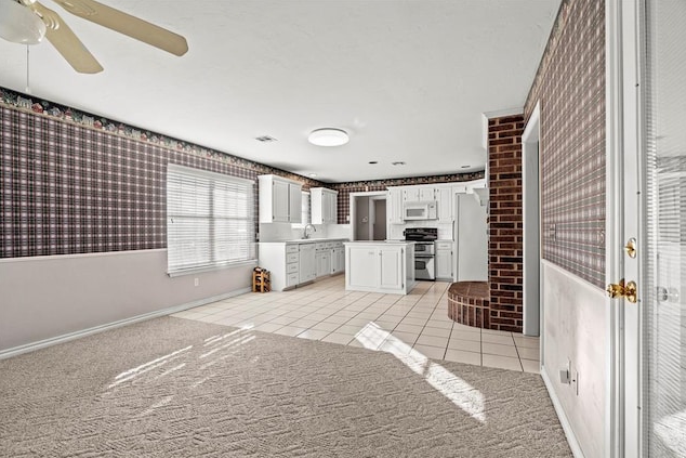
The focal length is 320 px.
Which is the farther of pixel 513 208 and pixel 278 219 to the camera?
pixel 278 219

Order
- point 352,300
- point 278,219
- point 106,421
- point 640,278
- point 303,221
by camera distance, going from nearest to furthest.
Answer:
point 640,278, point 106,421, point 352,300, point 278,219, point 303,221

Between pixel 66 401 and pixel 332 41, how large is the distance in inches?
117

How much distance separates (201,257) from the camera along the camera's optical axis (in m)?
4.92

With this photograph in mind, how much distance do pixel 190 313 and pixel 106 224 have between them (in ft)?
5.00

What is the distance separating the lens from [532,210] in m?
3.20

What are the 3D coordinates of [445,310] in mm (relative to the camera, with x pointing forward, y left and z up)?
(4399, -1386, -1102)

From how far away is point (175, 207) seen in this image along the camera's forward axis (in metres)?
4.56

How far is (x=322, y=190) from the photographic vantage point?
7857 mm

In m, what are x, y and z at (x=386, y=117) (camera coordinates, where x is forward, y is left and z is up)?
(3.67, -0.49, 1.26)

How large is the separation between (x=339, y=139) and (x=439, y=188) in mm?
3964

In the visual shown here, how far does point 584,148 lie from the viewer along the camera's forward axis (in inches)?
57.1

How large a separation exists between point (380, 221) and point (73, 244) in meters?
7.33

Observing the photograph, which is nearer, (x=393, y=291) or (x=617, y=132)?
(x=617, y=132)

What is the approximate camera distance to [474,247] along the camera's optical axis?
5.33m

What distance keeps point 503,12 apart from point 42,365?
428 centimetres

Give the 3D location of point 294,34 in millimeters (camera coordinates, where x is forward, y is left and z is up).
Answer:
(2131, 316, 1276)

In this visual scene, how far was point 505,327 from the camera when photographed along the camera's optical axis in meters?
3.46

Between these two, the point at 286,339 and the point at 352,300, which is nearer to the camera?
the point at 286,339

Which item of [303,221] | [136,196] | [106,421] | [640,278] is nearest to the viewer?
[640,278]

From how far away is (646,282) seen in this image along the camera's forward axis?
1.00 meters

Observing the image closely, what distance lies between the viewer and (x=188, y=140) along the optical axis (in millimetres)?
4626

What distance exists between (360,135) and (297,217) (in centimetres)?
282
